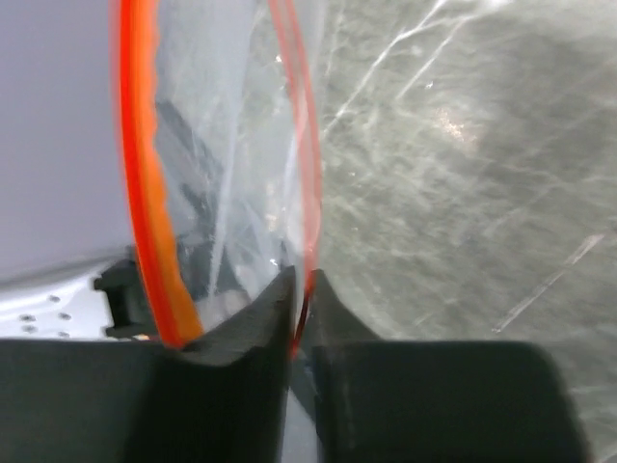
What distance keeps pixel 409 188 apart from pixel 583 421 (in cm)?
16.8

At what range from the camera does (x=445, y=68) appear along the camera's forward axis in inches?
8.84

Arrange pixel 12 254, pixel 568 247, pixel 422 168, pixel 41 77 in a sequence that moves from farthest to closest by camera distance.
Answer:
pixel 12 254 > pixel 41 77 > pixel 422 168 > pixel 568 247

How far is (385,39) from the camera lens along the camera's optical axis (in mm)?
251

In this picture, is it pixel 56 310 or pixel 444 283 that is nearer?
pixel 444 283

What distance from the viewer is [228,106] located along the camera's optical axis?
294 millimetres

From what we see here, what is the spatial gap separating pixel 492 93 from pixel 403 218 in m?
0.099

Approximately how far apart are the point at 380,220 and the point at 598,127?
14.6cm

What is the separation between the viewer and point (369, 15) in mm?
256

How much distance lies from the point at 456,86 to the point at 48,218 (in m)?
0.638

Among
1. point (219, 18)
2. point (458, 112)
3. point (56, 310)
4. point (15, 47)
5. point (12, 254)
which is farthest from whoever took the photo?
point (12, 254)

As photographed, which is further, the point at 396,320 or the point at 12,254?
the point at 12,254

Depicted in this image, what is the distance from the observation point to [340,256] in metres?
0.330

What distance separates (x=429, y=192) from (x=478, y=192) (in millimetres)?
34

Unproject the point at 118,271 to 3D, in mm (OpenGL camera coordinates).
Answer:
(-181, -38, -343)

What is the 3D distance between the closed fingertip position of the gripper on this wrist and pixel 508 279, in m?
0.141

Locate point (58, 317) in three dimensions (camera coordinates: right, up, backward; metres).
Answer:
(-0.235, -0.080, -0.341)

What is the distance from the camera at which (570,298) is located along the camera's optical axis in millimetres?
200

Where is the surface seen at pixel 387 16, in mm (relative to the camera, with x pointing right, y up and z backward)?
(47, 139, -247)

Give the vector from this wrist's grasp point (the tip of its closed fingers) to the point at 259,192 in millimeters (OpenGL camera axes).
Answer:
(-40, 49, -159)

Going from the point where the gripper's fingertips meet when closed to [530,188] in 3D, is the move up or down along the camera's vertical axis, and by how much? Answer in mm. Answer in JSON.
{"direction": "up", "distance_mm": 41}

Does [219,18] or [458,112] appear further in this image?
[219,18]

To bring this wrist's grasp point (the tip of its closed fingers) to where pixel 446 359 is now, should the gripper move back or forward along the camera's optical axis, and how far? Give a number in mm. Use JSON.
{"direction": "back", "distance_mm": 116}

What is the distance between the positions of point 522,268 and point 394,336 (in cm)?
12.0

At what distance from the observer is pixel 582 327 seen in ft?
0.651

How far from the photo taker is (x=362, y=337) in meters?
0.082

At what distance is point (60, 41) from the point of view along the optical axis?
45.0 centimetres
